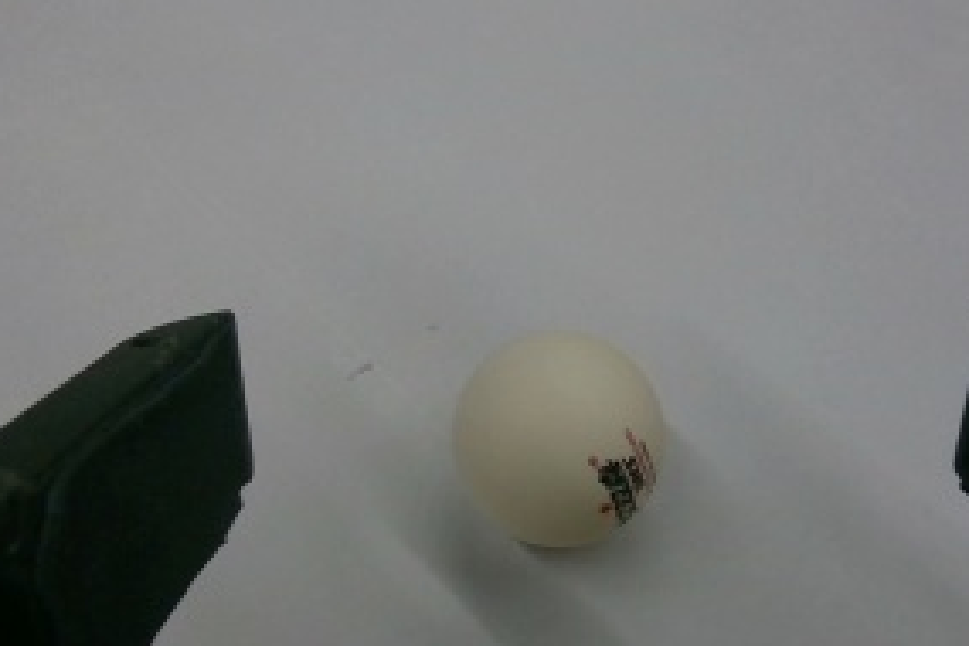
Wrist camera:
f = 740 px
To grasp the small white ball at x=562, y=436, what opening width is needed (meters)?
~0.036 meters
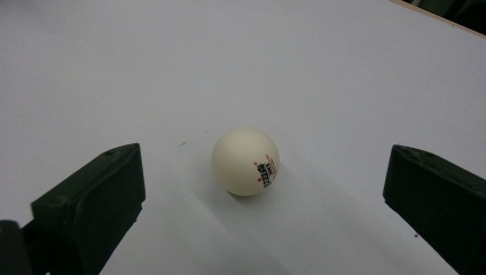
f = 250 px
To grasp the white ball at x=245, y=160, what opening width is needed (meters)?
~0.036 meters
